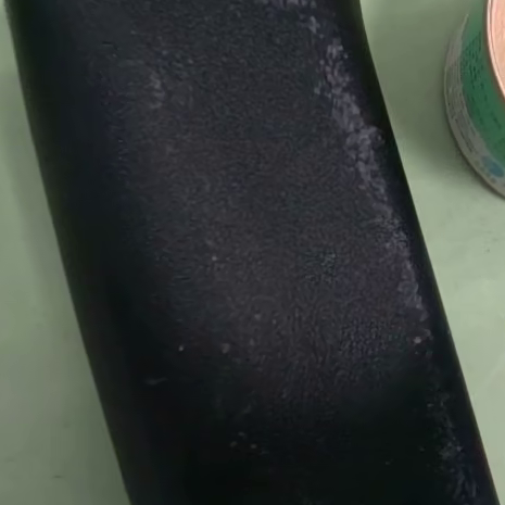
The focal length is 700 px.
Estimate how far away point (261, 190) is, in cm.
13.1
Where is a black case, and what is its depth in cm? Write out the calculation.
Position in the image: (279, 380)
Edge pixels: (97, 382), (434, 283)
Size in pixels = √((434 − 97)² + (382 − 283)²) = 351 px
Real size ≈ 6.8 cm
Distance from the camera = focal length × real size / size in pixels = 700 × 6.8 / 351 = 13.6 cm
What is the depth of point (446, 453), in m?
0.131
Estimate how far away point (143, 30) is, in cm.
13.1
